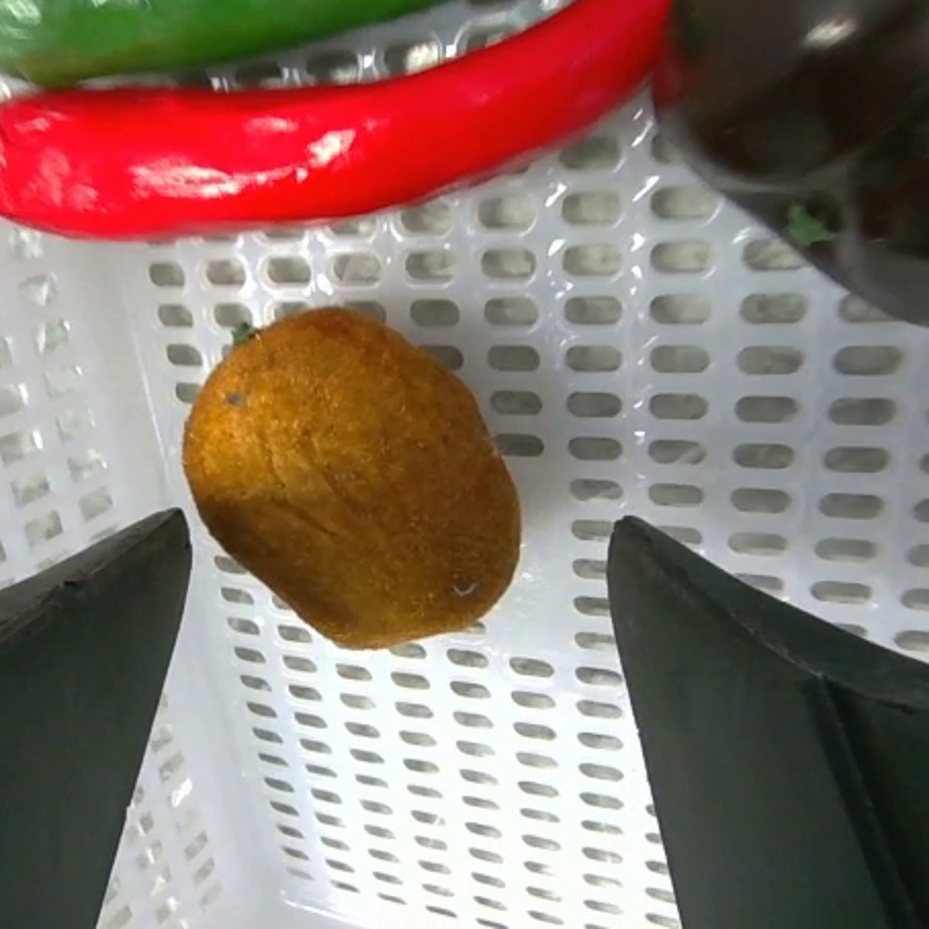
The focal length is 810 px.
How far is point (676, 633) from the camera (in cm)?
10.7
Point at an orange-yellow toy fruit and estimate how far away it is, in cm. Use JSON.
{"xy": [344, 463], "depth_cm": 12.3}
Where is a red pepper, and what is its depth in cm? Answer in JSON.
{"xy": [125, 162], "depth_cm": 13.8}
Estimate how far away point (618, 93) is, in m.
0.121
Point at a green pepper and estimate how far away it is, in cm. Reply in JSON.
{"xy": [52, 17], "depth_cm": 12.8}
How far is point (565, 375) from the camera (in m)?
0.159
